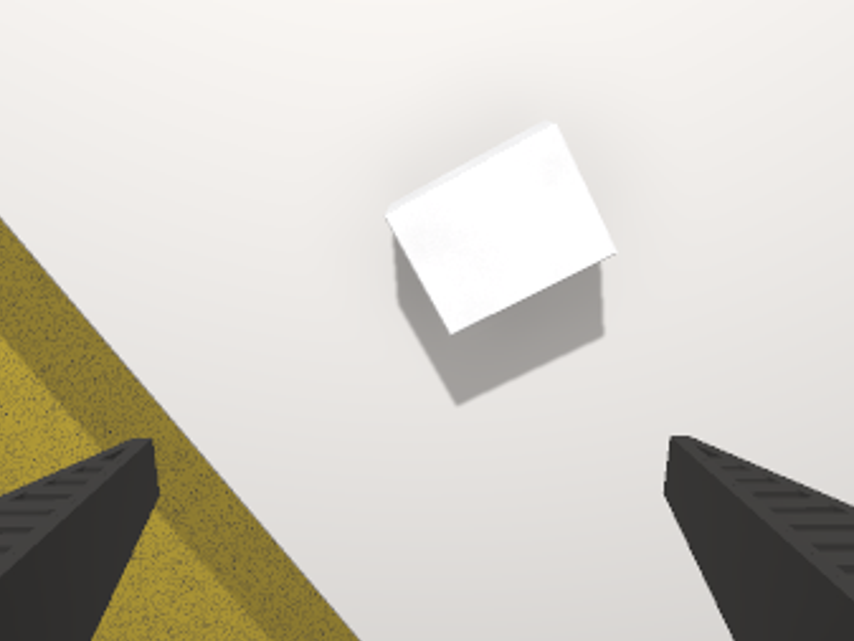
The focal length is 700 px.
Operator: Tell me the gap between the fingertips and the block located at (500, 226).
1) 24.5 cm 2) 12.3 cm 3) 48.6 cm 4) 6.2 cm
Robot: 2) 12.3 cm
Operator: Side offset from my fingertips to the point at (845, 373)?
1) left 17.4 cm 2) right 17.4 cm
Robot: 2) right 17.4 cm
Operator: How far in front of the tool tip does the point at (845, 373) sit along the tool axis, ignoring sideways offset?
1) 14.0 cm 2) 8.2 cm 3) 4.8 cm
Robot: 1) 14.0 cm
